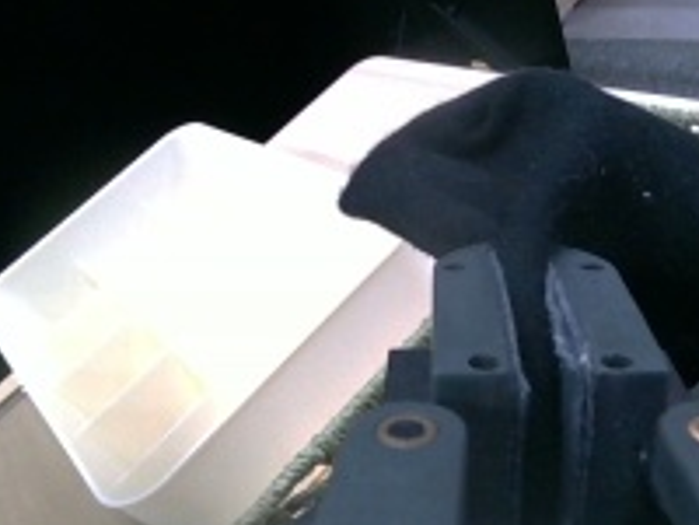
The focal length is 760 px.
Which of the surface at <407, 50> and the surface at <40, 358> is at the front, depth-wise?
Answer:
the surface at <40, 358>
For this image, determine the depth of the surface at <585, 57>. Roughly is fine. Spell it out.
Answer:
one hundred seventy-seven centimetres
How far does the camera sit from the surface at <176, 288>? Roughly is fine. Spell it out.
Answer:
fifty-three centimetres
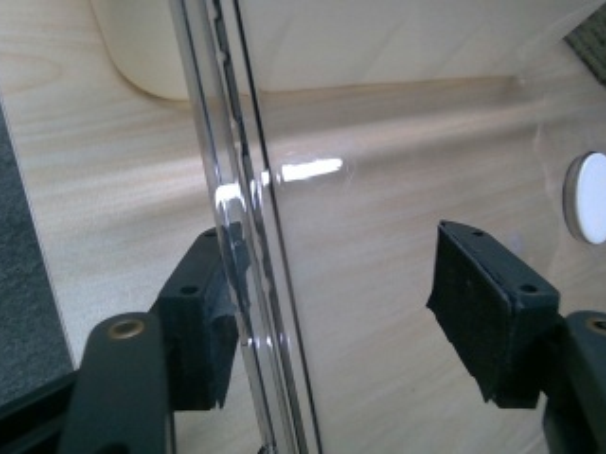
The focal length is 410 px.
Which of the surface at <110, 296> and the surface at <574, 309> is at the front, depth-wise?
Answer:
the surface at <110, 296>
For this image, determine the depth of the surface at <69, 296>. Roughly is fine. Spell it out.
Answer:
twelve centimetres
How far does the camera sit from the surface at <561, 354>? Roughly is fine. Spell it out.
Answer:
seven centimetres
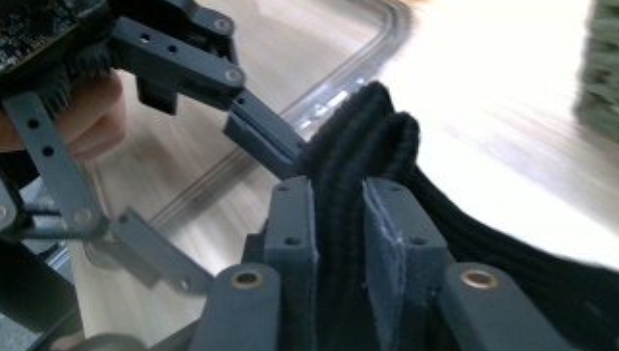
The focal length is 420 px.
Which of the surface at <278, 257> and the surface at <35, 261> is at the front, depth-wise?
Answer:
the surface at <278, 257>
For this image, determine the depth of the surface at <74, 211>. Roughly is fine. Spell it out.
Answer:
twelve centimetres
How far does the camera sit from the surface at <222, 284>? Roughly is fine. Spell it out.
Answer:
six centimetres
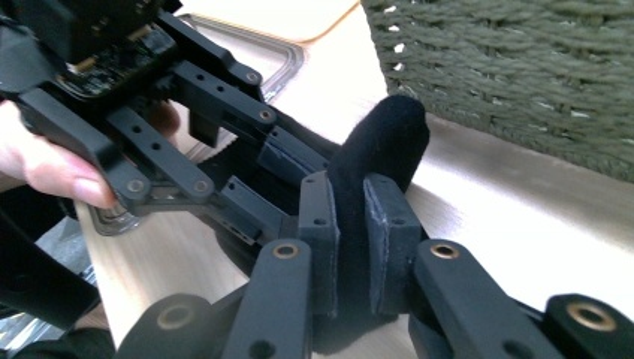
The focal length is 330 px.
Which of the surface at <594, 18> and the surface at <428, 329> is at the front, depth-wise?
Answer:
the surface at <428, 329>
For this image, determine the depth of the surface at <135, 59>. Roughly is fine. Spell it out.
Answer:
fourteen centimetres
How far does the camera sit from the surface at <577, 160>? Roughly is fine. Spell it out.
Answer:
thirteen centimetres
